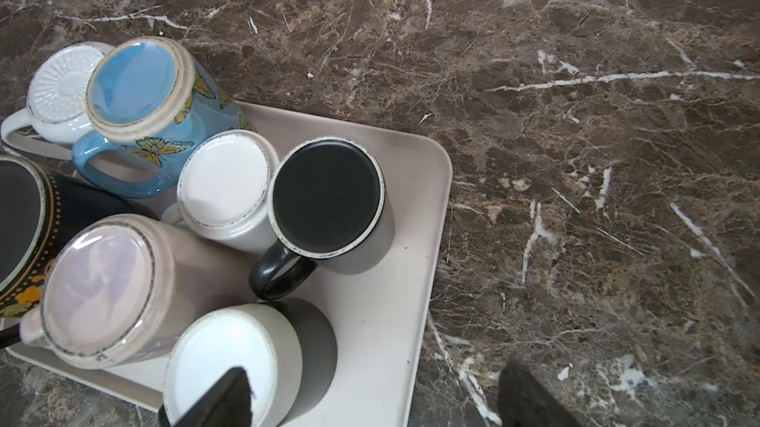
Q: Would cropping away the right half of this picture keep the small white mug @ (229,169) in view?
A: yes
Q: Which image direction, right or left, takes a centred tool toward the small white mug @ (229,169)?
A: left
